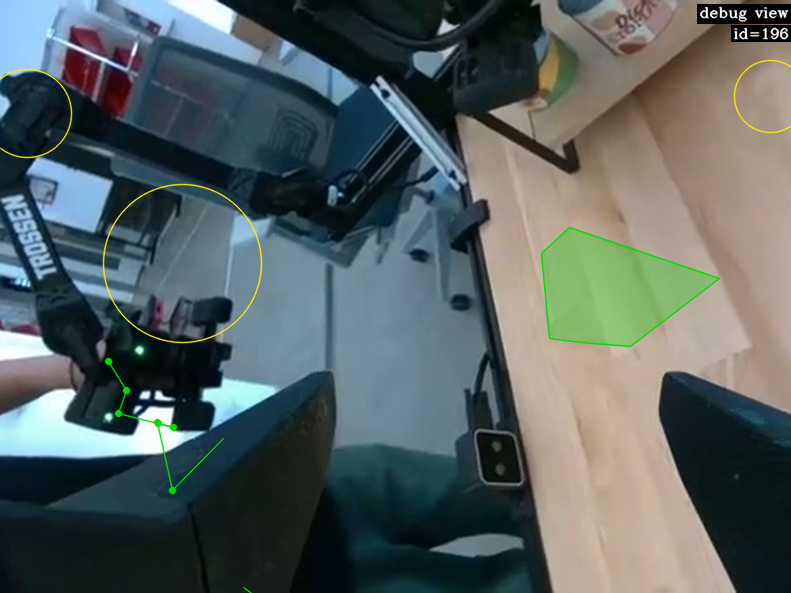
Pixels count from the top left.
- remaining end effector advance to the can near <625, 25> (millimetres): 316
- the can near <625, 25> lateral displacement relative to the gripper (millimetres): right 107
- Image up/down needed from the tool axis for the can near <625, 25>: up
